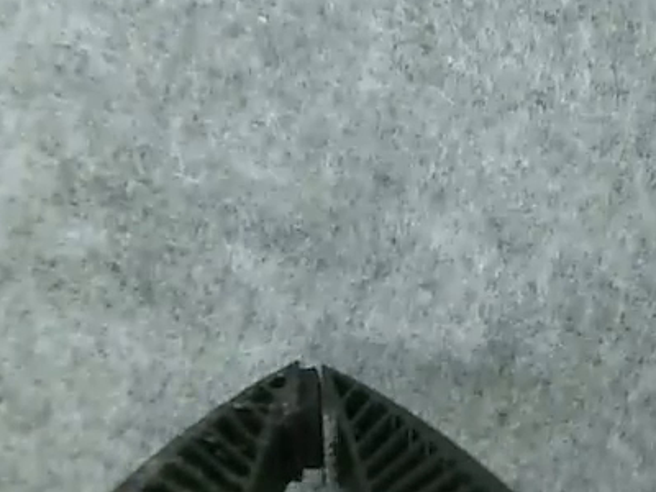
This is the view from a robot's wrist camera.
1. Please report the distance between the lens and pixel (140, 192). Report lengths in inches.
5.5 in
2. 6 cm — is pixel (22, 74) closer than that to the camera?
No
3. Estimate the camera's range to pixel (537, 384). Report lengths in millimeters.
142 mm
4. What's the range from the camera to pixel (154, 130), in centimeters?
14.1 cm
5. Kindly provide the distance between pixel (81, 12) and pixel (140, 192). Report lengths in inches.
1.4 in
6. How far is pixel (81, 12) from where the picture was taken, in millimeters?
143 mm
